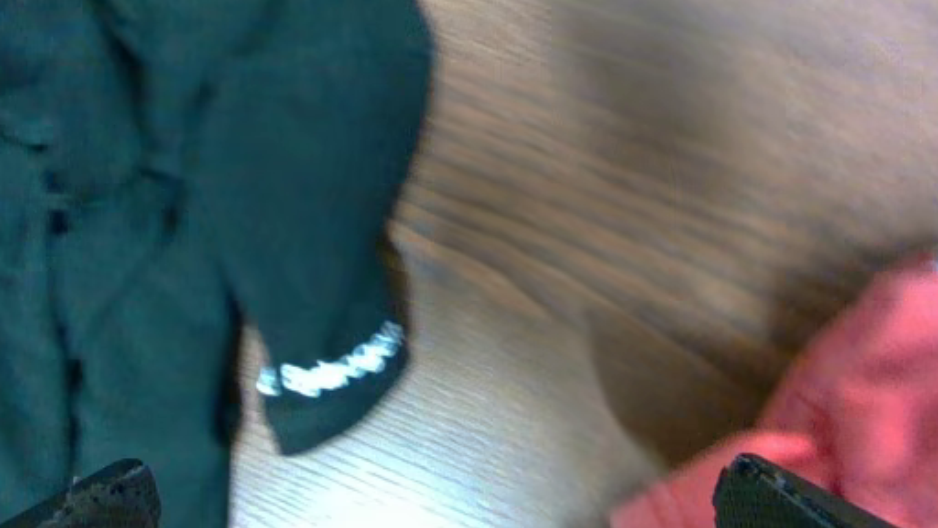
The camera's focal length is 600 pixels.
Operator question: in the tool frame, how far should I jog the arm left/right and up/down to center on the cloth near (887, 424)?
right 14.3 cm / down 5.2 cm
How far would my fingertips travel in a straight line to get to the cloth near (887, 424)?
about 17.1 cm
